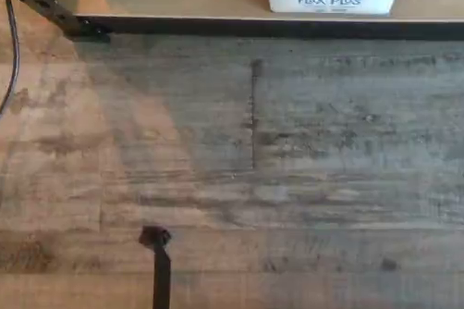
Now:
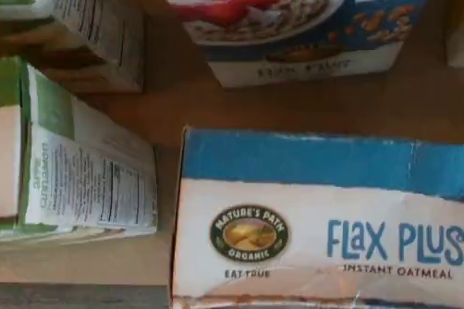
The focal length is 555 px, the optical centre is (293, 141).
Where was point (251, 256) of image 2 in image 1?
out of view
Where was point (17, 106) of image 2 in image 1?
out of view
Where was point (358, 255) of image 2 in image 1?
out of view
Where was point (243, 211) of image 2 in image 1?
out of view
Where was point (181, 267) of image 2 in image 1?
out of view
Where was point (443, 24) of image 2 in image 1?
out of view
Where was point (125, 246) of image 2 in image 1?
out of view
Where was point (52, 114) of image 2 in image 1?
out of view
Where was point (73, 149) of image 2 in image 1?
out of view
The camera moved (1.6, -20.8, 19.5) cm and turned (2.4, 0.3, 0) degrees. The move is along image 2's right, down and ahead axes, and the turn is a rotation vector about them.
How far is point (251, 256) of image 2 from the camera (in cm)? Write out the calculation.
Match in image 1: out of view, so can't triangulate
Depth by eye ~ 20.4 cm
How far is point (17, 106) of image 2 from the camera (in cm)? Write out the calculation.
Match in image 1: out of view, so can't triangulate
Depth by eye ~ 21.1 cm
